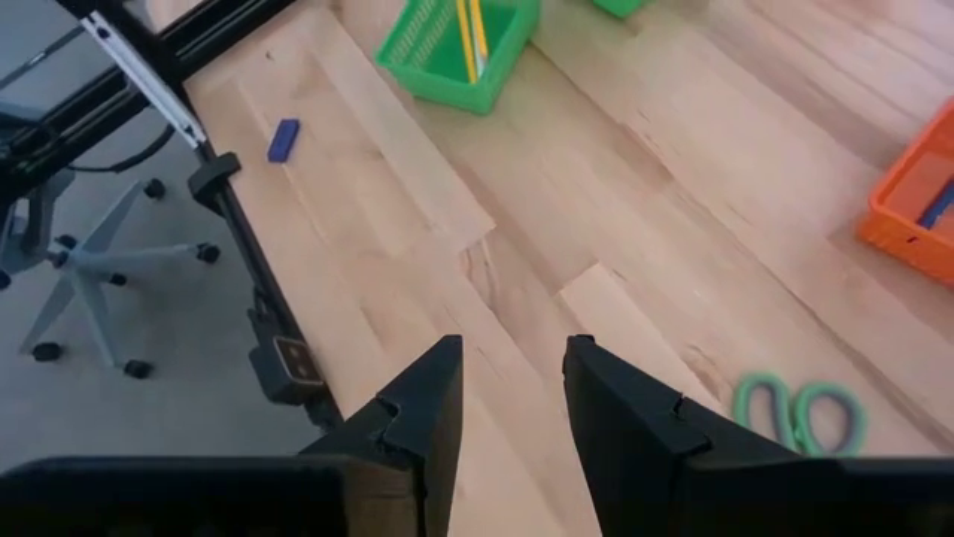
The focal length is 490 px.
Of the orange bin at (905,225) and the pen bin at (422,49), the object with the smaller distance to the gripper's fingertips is the orange bin.
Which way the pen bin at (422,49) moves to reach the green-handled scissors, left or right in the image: right.
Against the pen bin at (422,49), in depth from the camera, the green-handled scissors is closer.
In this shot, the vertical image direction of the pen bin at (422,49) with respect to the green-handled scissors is up.
